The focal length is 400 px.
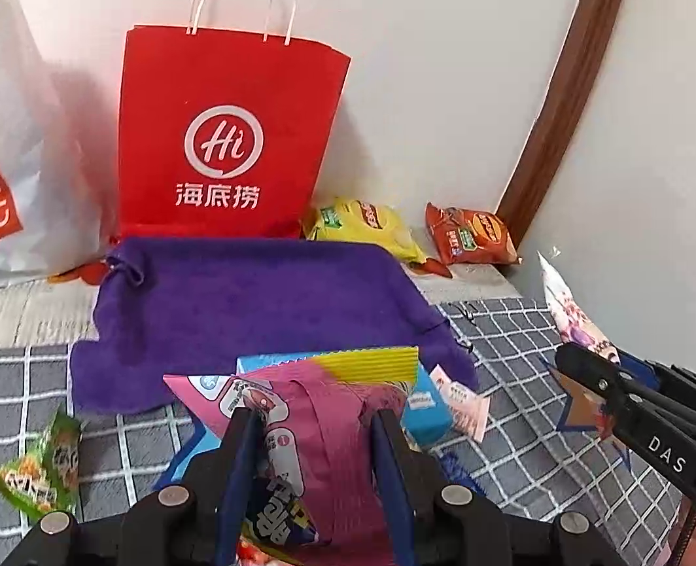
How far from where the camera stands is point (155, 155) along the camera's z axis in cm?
37.5

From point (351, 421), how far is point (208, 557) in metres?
0.059

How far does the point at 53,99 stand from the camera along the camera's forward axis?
0.980ft

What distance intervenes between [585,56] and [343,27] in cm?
45.9

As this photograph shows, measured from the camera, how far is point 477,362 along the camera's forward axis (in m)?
0.446

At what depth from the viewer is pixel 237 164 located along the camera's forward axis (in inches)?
16.48

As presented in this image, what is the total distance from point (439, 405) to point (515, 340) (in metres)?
0.259

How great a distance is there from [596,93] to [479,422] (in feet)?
2.052

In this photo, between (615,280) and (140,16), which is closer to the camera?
(140,16)

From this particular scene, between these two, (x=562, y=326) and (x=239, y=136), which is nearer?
(x=562, y=326)

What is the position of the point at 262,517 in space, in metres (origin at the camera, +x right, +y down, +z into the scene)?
(-0.023, 0.065, 0.097)

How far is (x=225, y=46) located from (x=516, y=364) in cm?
48.4

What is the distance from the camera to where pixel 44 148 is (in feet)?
0.931

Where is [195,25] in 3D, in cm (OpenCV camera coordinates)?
(-14.7, -26.8, 32.8)

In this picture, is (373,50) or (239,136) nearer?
(239,136)

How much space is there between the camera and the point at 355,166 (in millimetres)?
606

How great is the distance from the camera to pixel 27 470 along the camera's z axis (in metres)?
0.170

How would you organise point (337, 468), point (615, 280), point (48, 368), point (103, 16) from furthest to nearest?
point (615, 280), point (103, 16), point (48, 368), point (337, 468)

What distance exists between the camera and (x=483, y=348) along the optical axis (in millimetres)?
472

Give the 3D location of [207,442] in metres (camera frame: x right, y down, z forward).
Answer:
(-0.106, 0.120, 0.275)

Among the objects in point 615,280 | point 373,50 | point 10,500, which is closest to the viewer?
point 10,500

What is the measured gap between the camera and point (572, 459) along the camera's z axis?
0.354 m

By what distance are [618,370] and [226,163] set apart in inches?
15.83
